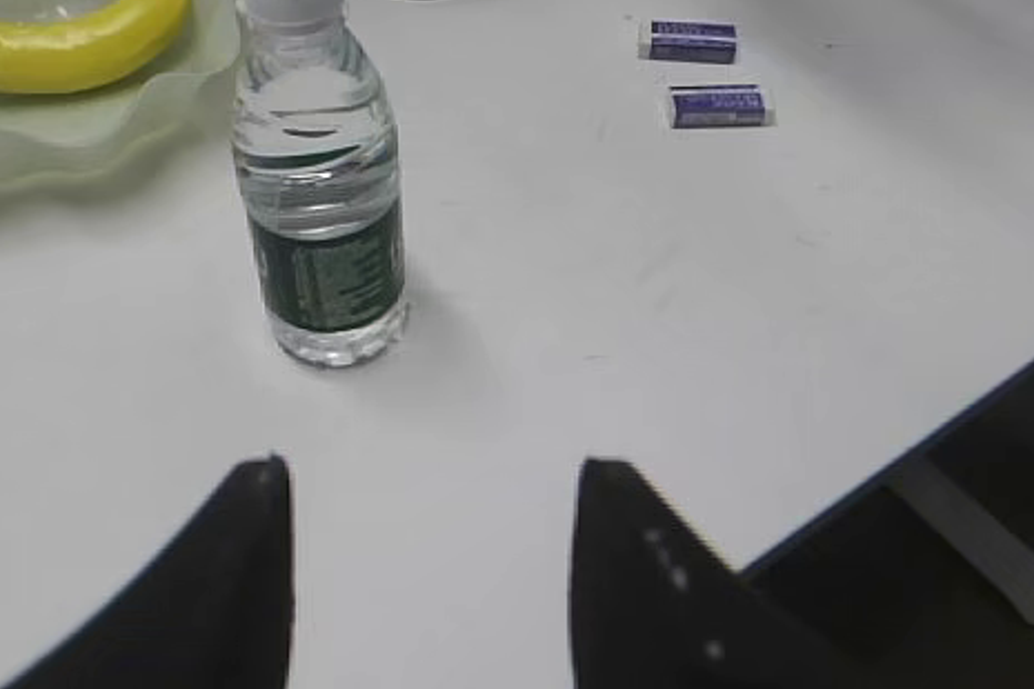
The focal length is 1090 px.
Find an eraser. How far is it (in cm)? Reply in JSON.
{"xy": [674, 41], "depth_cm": 55.5}
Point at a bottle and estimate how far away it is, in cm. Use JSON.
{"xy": [312, 127], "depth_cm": 35.3}
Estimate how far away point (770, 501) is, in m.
0.388
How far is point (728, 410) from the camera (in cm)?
41.4
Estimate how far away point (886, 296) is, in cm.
44.8
